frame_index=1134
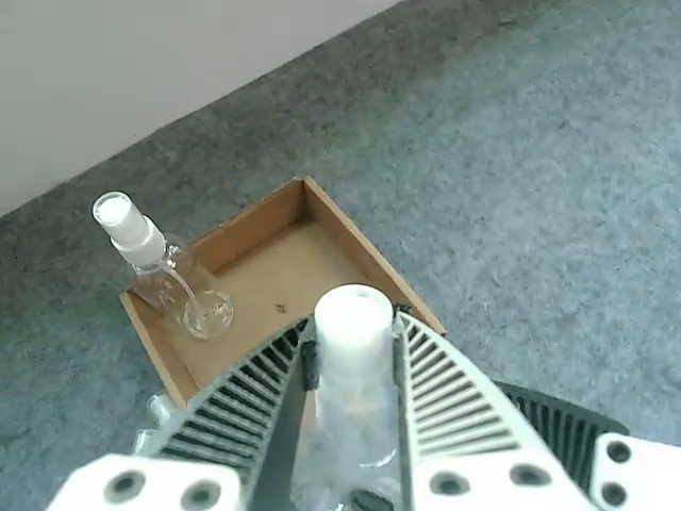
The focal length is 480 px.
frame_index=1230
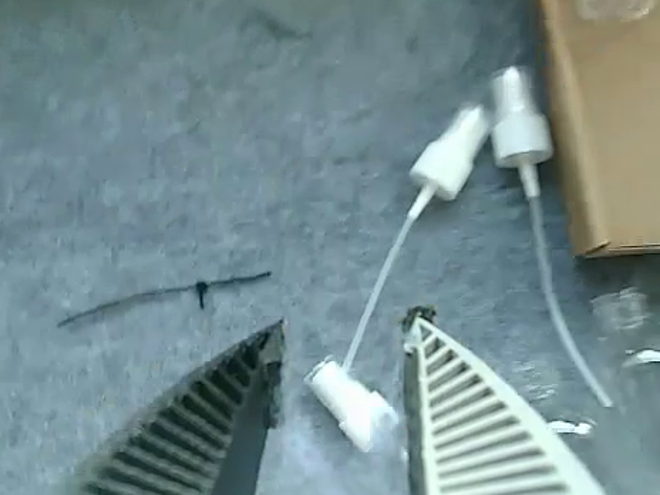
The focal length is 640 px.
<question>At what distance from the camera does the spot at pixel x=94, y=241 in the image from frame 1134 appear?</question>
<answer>approx. 39.2cm</answer>
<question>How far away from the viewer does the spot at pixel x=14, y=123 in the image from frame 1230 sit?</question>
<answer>approx. 33.3cm</answer>
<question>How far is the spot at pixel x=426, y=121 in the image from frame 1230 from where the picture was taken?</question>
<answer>approx. 30.1cm</answer>
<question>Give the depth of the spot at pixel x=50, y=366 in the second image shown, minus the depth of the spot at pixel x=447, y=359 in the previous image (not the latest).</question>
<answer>20.6cm</answer>
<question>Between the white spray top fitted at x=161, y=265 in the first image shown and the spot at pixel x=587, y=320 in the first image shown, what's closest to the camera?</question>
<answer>the white spray top fitted at x=161, y=265 in the first image shown</answer>
